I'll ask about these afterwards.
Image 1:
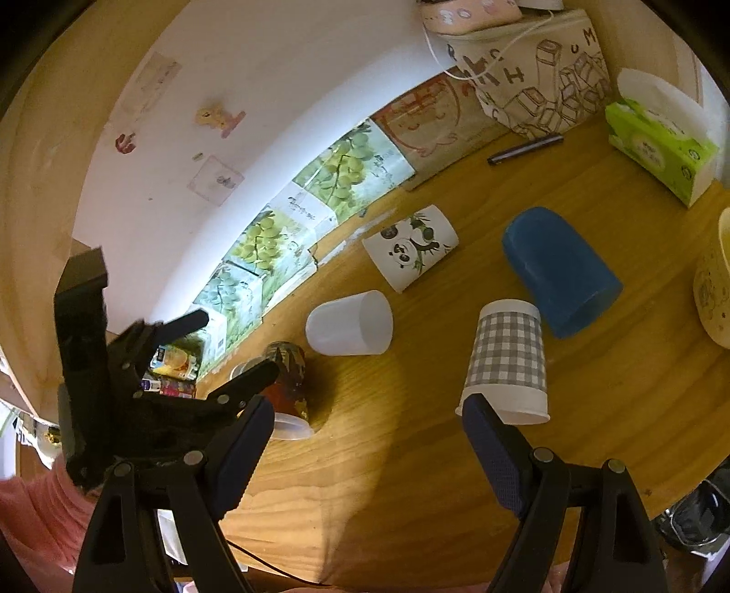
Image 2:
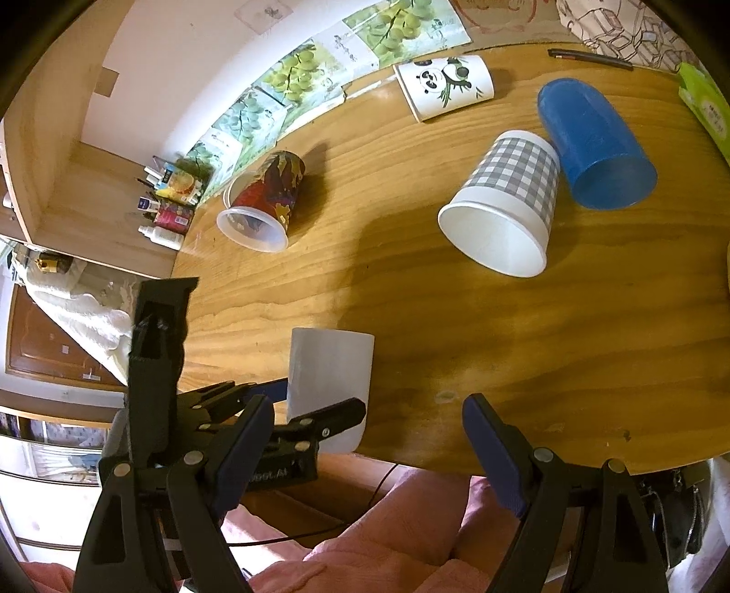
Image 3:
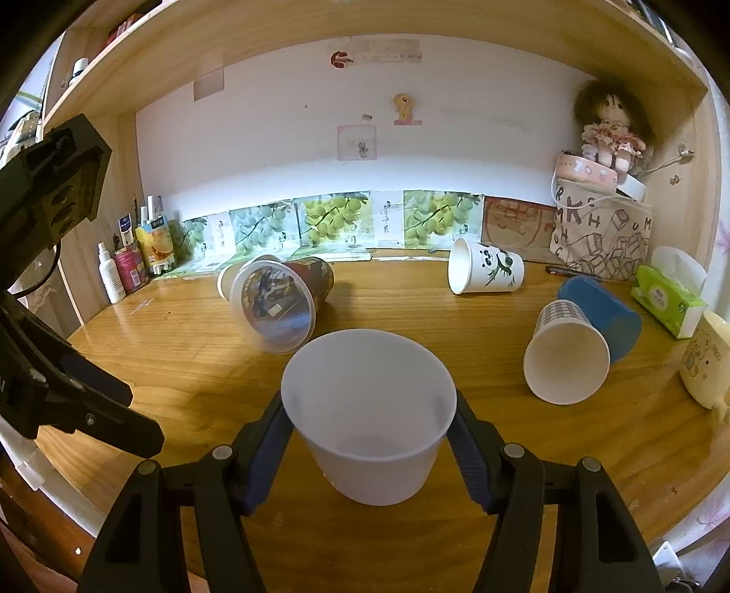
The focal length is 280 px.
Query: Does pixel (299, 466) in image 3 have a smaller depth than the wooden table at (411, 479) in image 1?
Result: yes
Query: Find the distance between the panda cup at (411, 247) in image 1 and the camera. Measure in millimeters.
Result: 266
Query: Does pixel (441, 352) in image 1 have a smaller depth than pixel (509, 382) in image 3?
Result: no
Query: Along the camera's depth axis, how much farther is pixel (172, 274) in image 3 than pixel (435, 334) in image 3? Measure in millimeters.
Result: 225
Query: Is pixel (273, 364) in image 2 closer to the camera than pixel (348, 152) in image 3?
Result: yes
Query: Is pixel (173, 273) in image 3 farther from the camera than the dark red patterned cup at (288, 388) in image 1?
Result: yes
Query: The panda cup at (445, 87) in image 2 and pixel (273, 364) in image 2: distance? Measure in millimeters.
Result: 333
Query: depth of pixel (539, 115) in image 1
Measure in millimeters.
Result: 223
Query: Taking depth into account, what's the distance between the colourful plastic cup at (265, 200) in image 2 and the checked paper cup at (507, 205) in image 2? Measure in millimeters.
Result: 239
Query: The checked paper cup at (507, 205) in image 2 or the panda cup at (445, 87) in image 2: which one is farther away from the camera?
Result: panda cup
